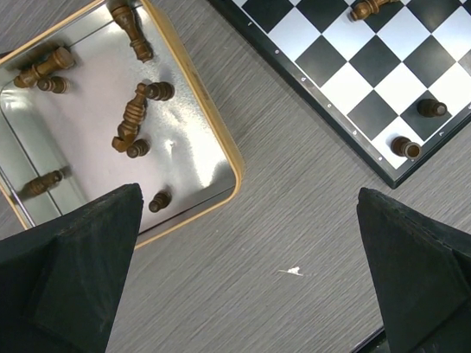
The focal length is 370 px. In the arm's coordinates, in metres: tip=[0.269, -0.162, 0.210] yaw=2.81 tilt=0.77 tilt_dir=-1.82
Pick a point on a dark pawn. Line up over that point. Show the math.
Dark pawn: pixel (431, 108)
Where the gripper would land: (267, 144)
Gap right in the picture: about 0.132 m
Gap up in the picture: about 0.034 m
Picture right, in the arm's axes = (cos(yaw), sin(yaw)) = (cos(2.81), sin(2.81)) = (-0.946, 0.326)
Picture up, in the arm's axes = (-sin(yaw), cos(yaw)) = (-0.326, -0.946)
Move = gap right * picture right + gap up * picture up = 0.132 * (-0.946, 0.326) + 0.034 * (-0.326, -0.946) = (-0.136, 0.011) m
Goal = tip + move = (0.269, -0.162) + (-0.136, 0.011) = (0.133, -0.151) m
Distance to move = sqrt((-0.136)^2 + 0.011^2) = 0.136 m
Lined up to begin with (within 0.02 m)? 0.136 >= 0.02, so no
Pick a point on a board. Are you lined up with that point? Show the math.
Board: pixel (449, 43)
Where the gripper would land: (267, 144)
Gap right in the picture: about 0.150 m
Gap up in the picture: about 0.087 m
Picture right, in the arm's axes = (cos(yaw), sin(yaw)) = (cos(2.81), sin(2.81)) = (-0.946, 0.326)
Picture up, in the arm's axes = (-sin(yaw), cos(yaw)) = (-0.326, -0.946)
Move = gap right * picture right + gap up * picture up = 0.150 * (-0.946, 0.326) + 0.087 * (-0.326, -0.946) = (-0.170, -0.033) m
Goal = tip + move = (0.269, -0.162) + (-0.170, -0.033) = (0.099, -0.195) m
Distance to move = sqrt((-0.170)^2 + (-0.033)^2) = 0.173 m
Lined up (within 0.02 m)? 0.173 >= 0.02, so no
